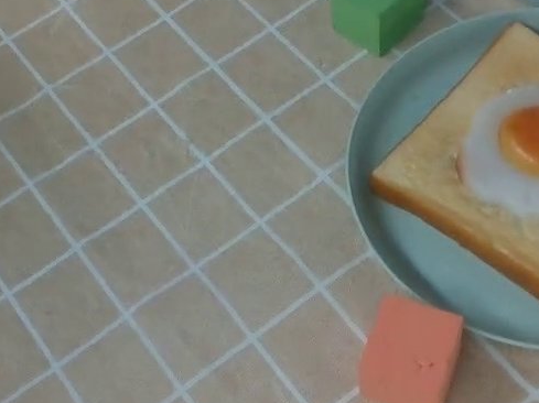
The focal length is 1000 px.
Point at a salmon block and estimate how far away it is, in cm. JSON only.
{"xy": [413, 339], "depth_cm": 41.5}
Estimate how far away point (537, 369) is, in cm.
43.6
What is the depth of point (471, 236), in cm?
45.7
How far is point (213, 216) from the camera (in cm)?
50.2
